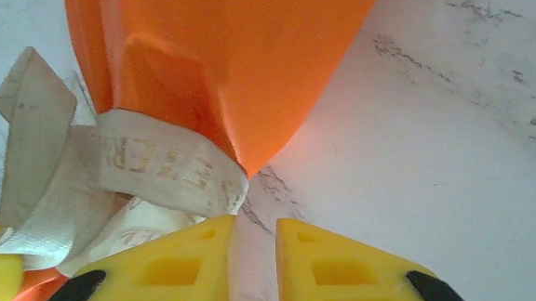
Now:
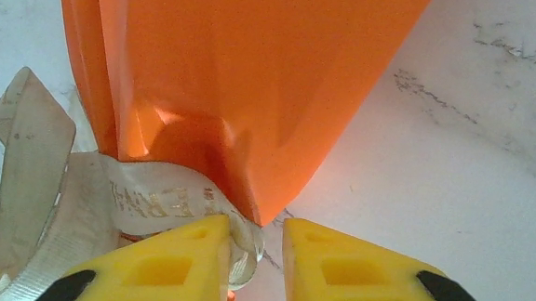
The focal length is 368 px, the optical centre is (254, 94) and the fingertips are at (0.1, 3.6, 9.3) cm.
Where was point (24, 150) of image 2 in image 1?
[28, 118]
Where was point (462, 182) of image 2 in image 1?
[437, 137]
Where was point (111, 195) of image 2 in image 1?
[107, 151]
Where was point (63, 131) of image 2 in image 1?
[65, 103]
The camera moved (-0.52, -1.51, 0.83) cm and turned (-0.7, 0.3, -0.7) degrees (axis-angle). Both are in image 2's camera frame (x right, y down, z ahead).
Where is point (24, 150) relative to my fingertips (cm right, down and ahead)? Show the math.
In image 1: (28, 118)
Lens distortion: small
With the camera's turn undone = (28, 118) rotated by (0.7, -0.3, 0.7) degrees = (25, 111)
Shift in y = 111 − 150 = -39 px
Pixels from centre = 111 − 94 = 17 px
Depth = (focal length × move down − pixels from centre × move ahead) ÷ shift = (368 × (-1.51) − 17 × 0.83) ÷ (-39) = (-555.68 − 14.11) ÷ (-39) = -569.79 ÷ (-39) = 14.6 cm
Right of the camera ≈ -9.3 cm
Down from the camera ≈ 2.3 cm
From the fingertips = (right, down, depth) − fingertips = (-9.3, 2.3, 14.6) − (0.1, 3.6, 9.3) = (-9.4, -1.3, 5.3) cm
Between the fingers? no
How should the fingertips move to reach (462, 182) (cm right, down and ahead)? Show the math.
In image 1: (437, 137)
Lens distortion: small
With the camera's turn undone = (437, 137) rotated by (0.7, -0.3, 0.7) degrees = (434, 135)
Shift in y = 135 − 182 = -47 px
Pixels from centre = 135 − 94 = 41 px
Depth = (focal length × move down − pixels from centre × move ahead) ÷ shift = (368 × (-1.51) − 41 × 0.83) ÷ (-47) = (-555.68 − 34.03) ÷ (-47) = -589.71 ÷ (-47) = 12.5 cm
Right of the camera = (x − centre x) × depth ÷ focal length = (462 − 254) × 12.5 ÷ 368 = 7.1 cm
Down from the camera = (y − centre y) × depth ÷ focal length = (182 − 94) × 12.5 ÷ 368 = 3.0 cm
From the fingertips = (right, down, depth) − fingertips = (7.1, 3.0, 12.5) − (0.1, 3.6, 9.3) = (7.0, -0.6, 3.2) cm
Between the fingers? no
